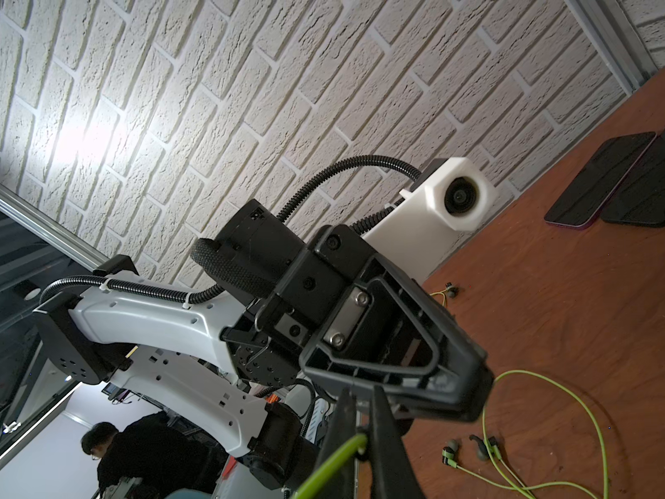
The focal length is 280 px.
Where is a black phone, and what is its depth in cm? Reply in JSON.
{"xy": [573, 212], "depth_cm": 37.4}
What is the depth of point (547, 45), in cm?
49.7
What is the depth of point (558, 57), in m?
0.503
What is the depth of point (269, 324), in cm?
15.7
